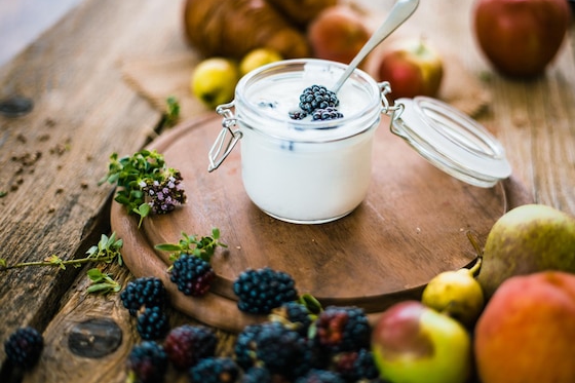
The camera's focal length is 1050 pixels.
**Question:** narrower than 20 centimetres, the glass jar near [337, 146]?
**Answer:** Yes

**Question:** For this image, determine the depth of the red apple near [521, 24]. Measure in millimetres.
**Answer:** 832

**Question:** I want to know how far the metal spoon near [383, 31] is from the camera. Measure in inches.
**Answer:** 25.4

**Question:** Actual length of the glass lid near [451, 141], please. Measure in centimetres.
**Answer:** 8.6

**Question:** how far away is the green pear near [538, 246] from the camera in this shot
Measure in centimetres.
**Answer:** 56.8

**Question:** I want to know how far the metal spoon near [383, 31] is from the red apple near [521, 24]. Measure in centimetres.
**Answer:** 22.5

